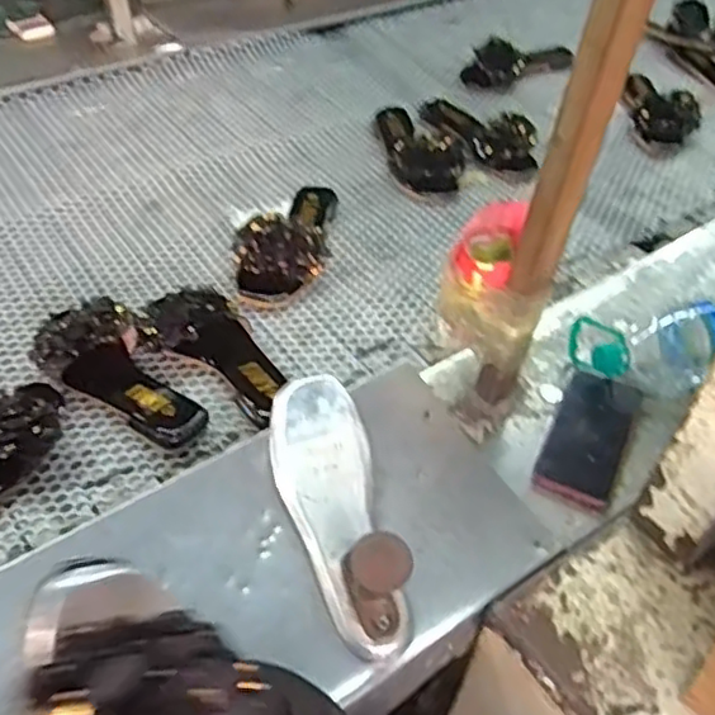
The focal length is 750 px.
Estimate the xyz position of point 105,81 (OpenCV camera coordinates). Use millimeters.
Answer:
(-419, -459, 1247)

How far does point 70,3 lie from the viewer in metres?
1.497

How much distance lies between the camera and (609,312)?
89.1 centimetres

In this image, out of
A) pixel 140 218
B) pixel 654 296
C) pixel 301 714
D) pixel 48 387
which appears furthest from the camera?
pixel 140 218

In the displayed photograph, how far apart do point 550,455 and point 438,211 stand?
1.512ft

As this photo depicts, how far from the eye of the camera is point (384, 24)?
154.4cm

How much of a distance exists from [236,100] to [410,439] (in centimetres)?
77.1

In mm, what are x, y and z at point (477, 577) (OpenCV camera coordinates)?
(104, 191, 649)

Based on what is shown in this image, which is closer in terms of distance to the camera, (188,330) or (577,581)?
(577,581)

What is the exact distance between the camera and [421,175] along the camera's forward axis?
1.080m

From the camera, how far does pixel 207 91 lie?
4.157 feet

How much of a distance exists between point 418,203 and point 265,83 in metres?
0.425

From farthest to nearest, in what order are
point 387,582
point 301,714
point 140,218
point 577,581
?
point 140,218, point 577,581, point 387,582, point 301,714

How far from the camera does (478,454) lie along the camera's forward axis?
0.736 m

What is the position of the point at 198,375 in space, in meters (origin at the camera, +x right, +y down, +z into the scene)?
(-0.174, 0.020, 0.821)

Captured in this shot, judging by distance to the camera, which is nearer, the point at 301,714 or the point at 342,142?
the point at 301,714

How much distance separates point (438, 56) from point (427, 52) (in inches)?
0.90

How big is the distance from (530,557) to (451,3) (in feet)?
4.230

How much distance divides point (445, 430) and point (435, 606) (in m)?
0.181

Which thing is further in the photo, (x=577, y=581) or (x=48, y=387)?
(x=48, y=387)

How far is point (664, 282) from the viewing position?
921mm

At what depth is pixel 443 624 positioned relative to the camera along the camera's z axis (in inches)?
23.94

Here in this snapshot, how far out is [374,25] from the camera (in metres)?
1.479
